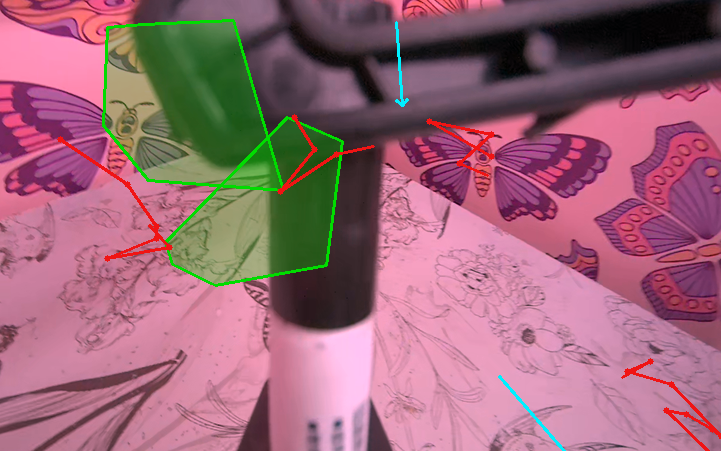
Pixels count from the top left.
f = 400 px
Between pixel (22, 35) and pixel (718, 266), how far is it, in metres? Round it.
Approximately 0.85 m.

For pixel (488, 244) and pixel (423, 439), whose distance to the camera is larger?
Pixel (488, 244).

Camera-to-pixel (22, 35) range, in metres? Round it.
Approximately 0.37 m.

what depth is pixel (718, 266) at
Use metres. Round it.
Approximately 0.56 m.

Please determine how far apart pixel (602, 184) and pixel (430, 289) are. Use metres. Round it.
Approximately 0.29 m.

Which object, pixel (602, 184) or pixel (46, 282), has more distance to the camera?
Pixel (602, 184).

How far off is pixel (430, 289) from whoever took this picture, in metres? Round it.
Approximately 0.51 m.

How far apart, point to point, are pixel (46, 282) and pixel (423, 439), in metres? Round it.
Approximately 0.38 m.

